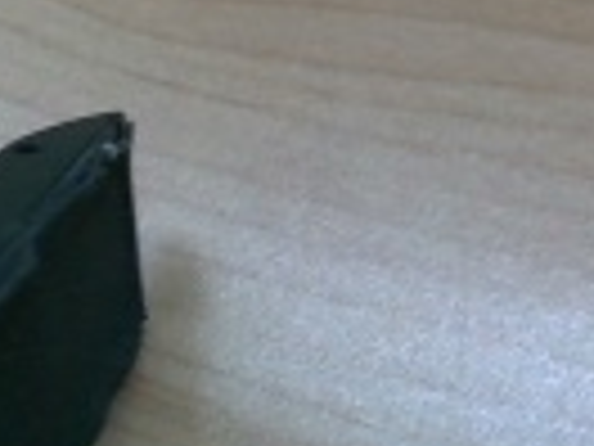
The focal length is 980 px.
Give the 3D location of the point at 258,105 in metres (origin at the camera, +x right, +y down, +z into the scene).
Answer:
(-0.004, -0.014, 0.117)

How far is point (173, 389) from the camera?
0.106 meters

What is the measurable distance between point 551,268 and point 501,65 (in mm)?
26

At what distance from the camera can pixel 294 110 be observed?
0.117 meters

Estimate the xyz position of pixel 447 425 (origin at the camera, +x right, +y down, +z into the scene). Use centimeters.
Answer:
(1.6, 2.0, 10.1)

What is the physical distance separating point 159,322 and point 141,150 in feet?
0.068

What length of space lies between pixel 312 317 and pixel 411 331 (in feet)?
0.035

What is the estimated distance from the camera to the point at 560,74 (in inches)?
4.50

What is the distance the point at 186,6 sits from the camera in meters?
0.124

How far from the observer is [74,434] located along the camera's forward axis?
0.081 meters

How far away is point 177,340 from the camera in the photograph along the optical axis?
0.108 m

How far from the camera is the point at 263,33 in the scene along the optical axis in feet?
0.397

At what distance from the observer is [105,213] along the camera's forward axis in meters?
0.085

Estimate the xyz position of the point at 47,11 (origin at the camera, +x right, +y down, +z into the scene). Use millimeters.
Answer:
(-31, -27, 126)

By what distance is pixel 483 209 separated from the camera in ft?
0.358
